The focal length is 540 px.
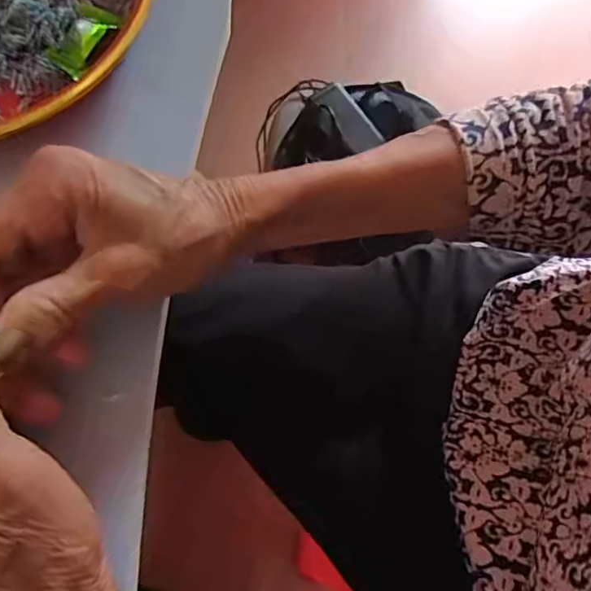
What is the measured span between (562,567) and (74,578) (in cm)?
21.5

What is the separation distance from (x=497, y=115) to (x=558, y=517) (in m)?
0.210

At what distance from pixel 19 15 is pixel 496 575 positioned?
406mm

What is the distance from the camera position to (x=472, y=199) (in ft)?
0.917

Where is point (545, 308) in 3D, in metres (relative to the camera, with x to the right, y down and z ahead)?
(0.161, 0.008, 0.347)

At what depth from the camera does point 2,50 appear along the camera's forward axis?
29.0cm

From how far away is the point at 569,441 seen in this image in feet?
0.936

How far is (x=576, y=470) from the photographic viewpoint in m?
0.273

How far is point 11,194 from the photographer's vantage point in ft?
0.645

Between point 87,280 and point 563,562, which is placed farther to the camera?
point 563,562

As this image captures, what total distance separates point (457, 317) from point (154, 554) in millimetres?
705

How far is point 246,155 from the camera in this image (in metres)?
1.893

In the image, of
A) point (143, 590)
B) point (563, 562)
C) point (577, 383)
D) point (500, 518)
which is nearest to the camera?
point (563, 562)

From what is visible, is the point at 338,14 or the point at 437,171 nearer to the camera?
the point at 437,171

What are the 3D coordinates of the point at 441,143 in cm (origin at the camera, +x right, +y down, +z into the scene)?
(7.4, -7.7, 27.2)

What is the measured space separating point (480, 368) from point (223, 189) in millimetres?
207

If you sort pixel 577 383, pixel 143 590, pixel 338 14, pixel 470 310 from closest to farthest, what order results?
pixel 577 383
pixel 470 310
pixel 143 590
pixel 338 14

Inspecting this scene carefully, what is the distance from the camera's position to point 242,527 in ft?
3.077

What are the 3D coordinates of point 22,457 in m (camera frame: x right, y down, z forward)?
(-0.092, 0.055, 0.181)

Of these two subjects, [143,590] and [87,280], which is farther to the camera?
[143,590]

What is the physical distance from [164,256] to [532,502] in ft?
0.826

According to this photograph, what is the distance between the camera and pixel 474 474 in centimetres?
32.6

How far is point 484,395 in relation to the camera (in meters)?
0.342
